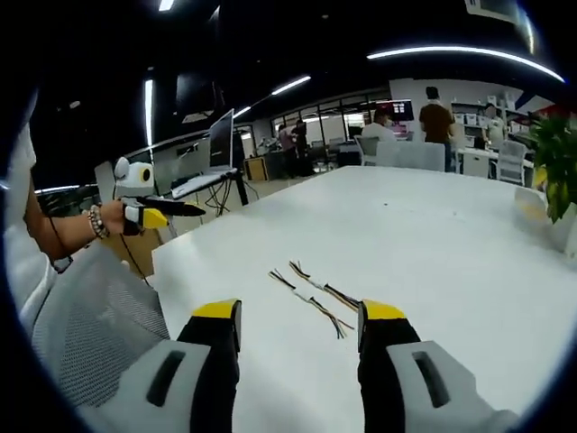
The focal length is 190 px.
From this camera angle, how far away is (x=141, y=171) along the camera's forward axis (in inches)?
10.18

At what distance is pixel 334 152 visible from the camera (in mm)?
5091

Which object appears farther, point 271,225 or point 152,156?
point 152,156

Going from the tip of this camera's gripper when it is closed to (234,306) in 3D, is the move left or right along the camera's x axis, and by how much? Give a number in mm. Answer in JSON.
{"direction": "left", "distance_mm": 46}

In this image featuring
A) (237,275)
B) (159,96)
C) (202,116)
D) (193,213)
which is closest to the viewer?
(193,213)

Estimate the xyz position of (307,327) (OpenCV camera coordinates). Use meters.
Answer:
(0.015, 0.134, 0.212)

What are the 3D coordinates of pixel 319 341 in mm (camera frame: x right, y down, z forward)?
(28, 141, 189)

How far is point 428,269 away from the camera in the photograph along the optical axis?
247 millimetres

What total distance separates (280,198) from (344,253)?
466 millimetres

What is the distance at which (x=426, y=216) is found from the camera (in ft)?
1.31

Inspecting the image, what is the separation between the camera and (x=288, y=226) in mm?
498

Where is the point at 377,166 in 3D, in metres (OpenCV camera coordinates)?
(0.514, -0.337, 1.092)

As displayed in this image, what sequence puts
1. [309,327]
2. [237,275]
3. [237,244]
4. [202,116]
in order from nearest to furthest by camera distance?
[309,327] → [237,275] → [237,244] → [202,116]

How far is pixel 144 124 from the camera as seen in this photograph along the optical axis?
3427mm

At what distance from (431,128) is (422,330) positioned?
7.847 feet

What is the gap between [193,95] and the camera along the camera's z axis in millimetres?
3240

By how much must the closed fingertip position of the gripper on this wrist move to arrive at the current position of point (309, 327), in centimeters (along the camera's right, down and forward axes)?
(0.6, 7.8, 8.4)

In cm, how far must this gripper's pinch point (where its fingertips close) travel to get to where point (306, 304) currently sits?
13.6

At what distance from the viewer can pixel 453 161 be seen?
5.785 feet

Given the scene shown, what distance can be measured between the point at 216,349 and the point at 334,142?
5801 millimetres

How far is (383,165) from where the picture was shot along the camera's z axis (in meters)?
1.07

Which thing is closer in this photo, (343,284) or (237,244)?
(343,284)

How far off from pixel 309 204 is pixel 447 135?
7.058 feet

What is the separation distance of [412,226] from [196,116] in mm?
5887

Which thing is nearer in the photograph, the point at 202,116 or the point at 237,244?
the point at 237,244

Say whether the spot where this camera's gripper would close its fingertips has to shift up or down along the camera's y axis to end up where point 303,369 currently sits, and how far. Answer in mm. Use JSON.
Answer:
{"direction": "down", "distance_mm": 103}

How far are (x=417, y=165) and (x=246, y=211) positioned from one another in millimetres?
942
